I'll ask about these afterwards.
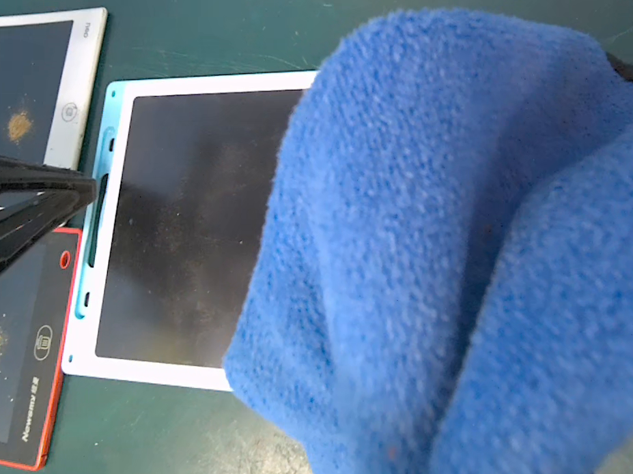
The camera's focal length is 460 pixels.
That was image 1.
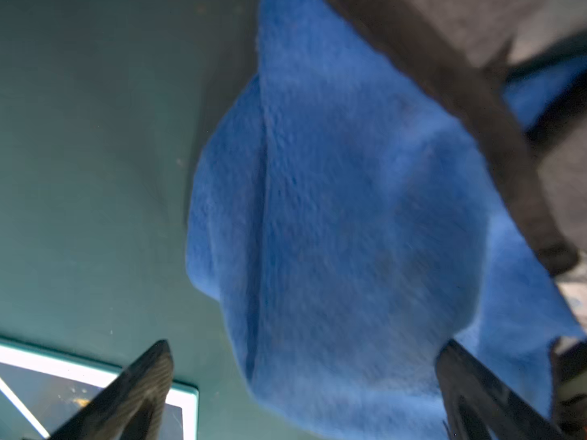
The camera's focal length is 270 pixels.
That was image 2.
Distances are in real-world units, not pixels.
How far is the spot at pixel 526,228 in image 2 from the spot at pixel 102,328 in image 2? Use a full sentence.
A string stretched from the spot at pixel 526,228 in image 2 to the spot at pixel 102,328 in image 2 would measure 23.8cm.

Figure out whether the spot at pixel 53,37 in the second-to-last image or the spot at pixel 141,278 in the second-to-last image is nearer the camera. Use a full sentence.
Between the spot at pixel 141,278 in the second-to-last image and the spot at pixel 53,37 in the second-to-last image, the one more in the foreground is the spot at pixel 141,278 in the second-to-last image.

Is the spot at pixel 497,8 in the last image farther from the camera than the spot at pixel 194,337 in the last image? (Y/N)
N

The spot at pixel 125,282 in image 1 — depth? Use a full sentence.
Relative to the camera, the spot at pixel 125,282 in image 1 sits at a depth of 35.0cm.

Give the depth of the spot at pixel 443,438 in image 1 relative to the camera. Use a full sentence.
Judging by eye, the spot at pixel 443,438 in image 1 is 6.0cm from the camera.

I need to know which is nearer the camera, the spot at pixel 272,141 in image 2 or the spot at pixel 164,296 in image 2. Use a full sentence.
Of the spot at pixel 164,296 in image 2 and the spot at pixel 272,141 in image 2, the one nearer the lens is the spot at pixel 272,141 in image 2.

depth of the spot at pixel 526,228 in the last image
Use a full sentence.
Judging by eye, the spot at pixel 526,228 in the last image is 9.4cm from the camera.

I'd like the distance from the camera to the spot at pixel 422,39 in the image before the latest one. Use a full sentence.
Seen from the camera, the spot at pixel 422,39 in the image before the latest one lies at a depth of 6.7cm.

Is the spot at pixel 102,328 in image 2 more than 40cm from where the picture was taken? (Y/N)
N

